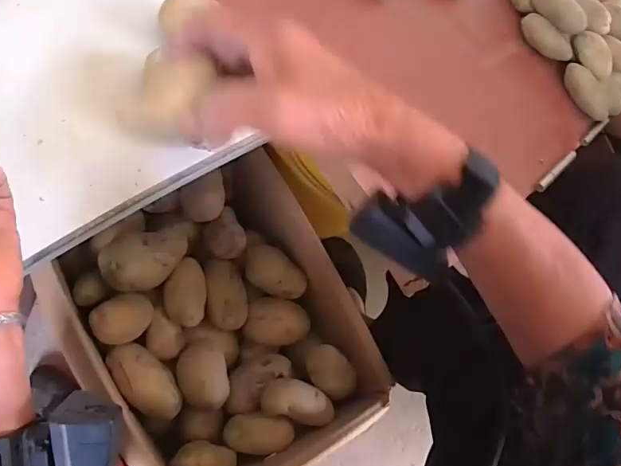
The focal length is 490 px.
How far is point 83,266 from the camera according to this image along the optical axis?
0.54m

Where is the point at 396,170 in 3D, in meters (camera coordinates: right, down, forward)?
(0.046, -0.033, 0.256)

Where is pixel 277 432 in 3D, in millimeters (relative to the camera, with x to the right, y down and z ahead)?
(-35, 231, 534)

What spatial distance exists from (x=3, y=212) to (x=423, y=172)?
0.762 ft

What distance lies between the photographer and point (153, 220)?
59.1cm

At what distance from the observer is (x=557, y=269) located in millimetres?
250

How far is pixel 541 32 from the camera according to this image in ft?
1.89

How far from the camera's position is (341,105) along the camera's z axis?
238mm

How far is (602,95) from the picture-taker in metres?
0.57

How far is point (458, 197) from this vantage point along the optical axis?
0.25 meters

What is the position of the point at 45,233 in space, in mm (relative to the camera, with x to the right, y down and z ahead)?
(-195, -2, 324)

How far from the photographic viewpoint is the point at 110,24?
1.285 ft

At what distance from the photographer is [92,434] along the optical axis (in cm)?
18.8
